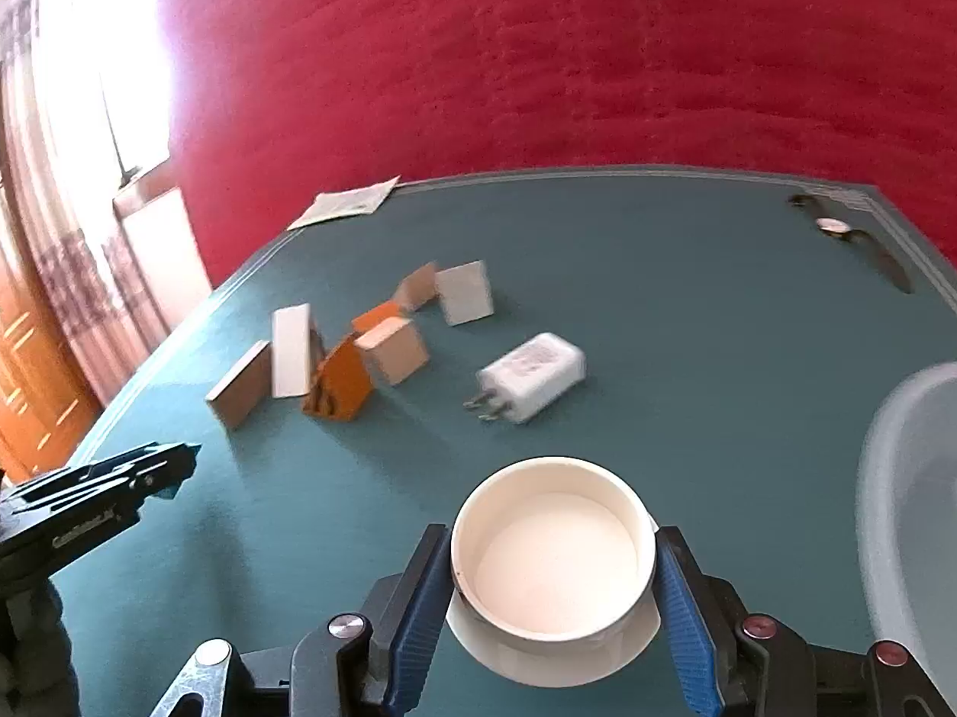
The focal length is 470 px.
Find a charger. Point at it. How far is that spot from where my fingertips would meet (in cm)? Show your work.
Where the fingertips would meet: at (551, 542), depth ≈ 12.9 cm
Charger: at (542, 368), depth ≈ 22.6 cm
Forward = object depth − fingertip depth = 22.6 − 12.9 = 9.7 cm
Right of the fingertips ≈ -0.4 cm
Down from the fingertips ≈ -5.8 cm
Straight-line distance = √(forward² + right² + down²) = √(9.7² + (-0.4)² + (-5.8)²) = 11.3 cm
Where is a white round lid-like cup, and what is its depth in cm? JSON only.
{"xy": [550, 541], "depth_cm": 12.2}
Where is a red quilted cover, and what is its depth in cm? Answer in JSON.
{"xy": [351, 93], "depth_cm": 52.0}
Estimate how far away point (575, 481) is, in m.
0.127
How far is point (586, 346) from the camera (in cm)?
26.9
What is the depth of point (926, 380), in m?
0.168
